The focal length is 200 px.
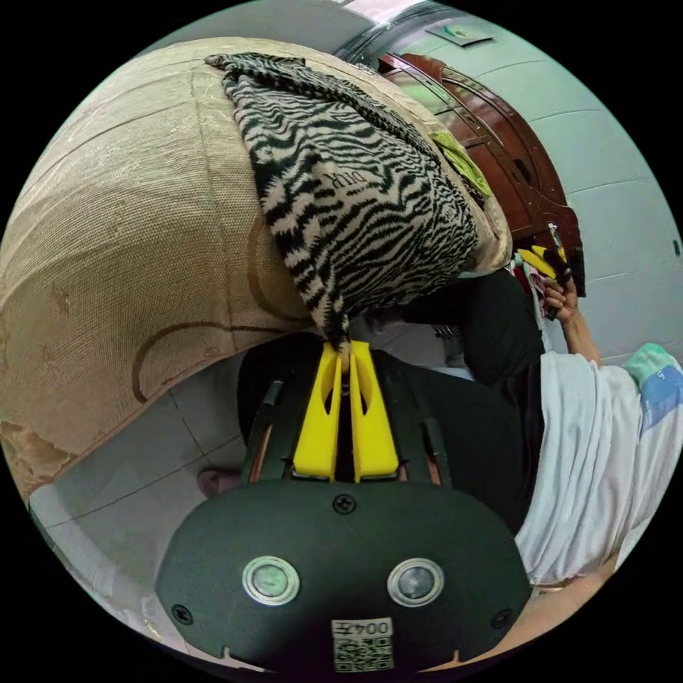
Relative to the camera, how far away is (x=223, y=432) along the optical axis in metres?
0.570

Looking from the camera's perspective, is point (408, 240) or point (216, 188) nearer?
point (216, 188)

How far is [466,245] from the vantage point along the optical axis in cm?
42.8

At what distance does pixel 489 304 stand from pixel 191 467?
1046 millimetres

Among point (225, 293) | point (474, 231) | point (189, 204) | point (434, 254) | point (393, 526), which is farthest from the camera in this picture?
point (474, 231)

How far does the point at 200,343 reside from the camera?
0.161m

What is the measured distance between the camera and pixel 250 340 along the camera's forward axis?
0.211m

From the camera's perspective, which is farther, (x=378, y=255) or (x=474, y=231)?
(x=474, y=231)

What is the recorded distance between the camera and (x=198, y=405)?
0.541m

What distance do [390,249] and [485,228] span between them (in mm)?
717

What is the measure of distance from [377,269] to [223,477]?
748mm

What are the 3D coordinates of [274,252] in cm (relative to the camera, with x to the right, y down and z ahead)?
(-5.7, -7.7, 14.6)

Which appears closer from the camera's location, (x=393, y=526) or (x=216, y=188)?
(x=393, y=526)

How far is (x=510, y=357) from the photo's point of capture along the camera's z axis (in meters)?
0.364

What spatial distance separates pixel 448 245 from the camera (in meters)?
0.348

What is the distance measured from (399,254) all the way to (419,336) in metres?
1.062

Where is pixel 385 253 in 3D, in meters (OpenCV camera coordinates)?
(0.049, -0.115, 0.227)

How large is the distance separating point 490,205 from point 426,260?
3.412 feet

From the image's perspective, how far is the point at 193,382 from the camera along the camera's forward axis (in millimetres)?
543

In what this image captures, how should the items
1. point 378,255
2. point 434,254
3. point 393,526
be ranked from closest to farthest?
point 393,526
point 378,255
point 434,254

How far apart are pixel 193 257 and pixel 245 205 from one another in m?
0.052

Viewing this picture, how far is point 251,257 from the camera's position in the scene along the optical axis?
0.448 ft

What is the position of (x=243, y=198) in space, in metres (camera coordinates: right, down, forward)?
(-0.072, -0.106, 0.109)
